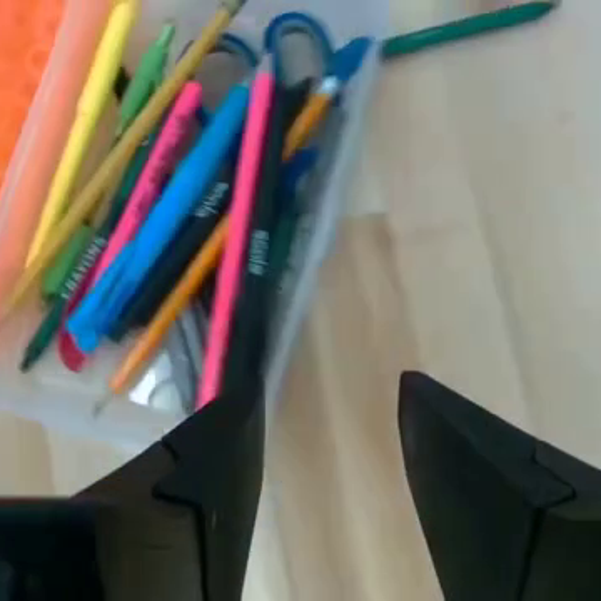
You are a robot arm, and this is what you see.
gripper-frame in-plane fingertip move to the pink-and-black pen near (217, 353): left: 1.6 in, down: 1.6 in
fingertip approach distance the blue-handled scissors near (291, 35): 7.4 in
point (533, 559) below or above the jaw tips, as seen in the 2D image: below
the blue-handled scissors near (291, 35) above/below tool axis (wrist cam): up: 3.5 in
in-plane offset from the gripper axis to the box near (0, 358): left: 5.6 in, down: 2.0 in
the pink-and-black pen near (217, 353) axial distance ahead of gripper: 4.4 in
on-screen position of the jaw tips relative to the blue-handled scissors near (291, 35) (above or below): below
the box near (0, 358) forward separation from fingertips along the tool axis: 5.0 in
